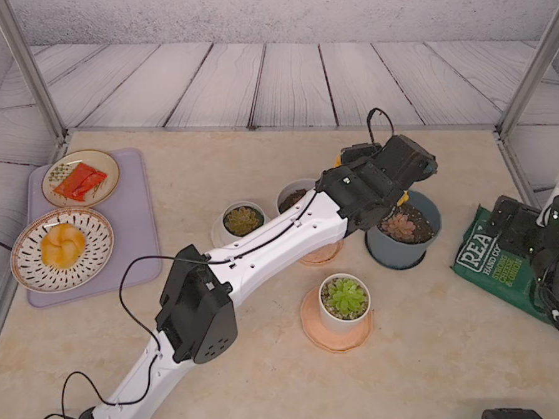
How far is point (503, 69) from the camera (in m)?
1.134
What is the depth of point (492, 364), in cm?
85.0
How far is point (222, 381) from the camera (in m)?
0.834
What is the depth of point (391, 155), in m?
0.638
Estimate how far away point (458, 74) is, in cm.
114.3
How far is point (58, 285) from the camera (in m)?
0.936
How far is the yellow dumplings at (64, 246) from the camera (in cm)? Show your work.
True span ≈ 9.7 cm
Opposite edges: (64, 223), (64, 269)
Span in the image = 269 − 223 = 46 px
Focal length ≈ 470 px
Depth = focal length × true span / span in the image = 470 × 9.7 / 46 = 99.1 cm
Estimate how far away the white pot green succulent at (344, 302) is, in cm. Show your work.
True span ≈ 9.3 cm
Opposite edges: (318, 302), (370, 302)
Span in the image = 370 − 318 = 52 px
Depth = focal length × true span / span in the image = 470 × 9.3 / 52 = 84.1 cm
